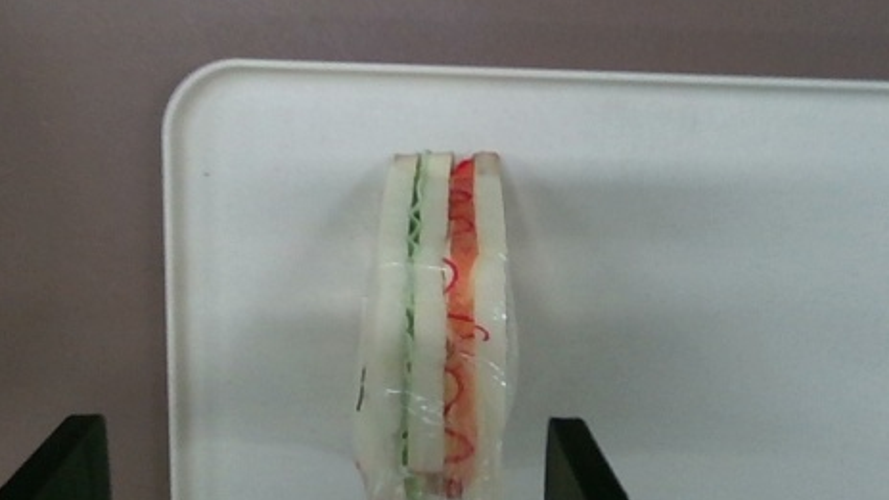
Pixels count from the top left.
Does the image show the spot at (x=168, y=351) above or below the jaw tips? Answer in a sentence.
The spot at (x=168, y=351) appears above the jaw tips in the image.
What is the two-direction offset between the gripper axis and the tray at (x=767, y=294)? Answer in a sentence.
Aligning the claw with the tray at (x=767, y=294) in the gripper's own frame takes 185 mm to the right and 24 mm down.
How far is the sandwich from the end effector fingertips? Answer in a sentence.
Measured at the fingertips, my distance to the sandwich is 109 mm.
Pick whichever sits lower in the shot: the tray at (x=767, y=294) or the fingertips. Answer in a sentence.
In the shot, the fingertips appear lower than the tray at (x=767, y=294).
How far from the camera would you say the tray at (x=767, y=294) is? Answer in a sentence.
In camera coordinates, the tray has a depth of 336 mm.
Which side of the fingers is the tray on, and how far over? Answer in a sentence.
The side-to-side move that centers the gripper on the tray is 185 mm to the right.
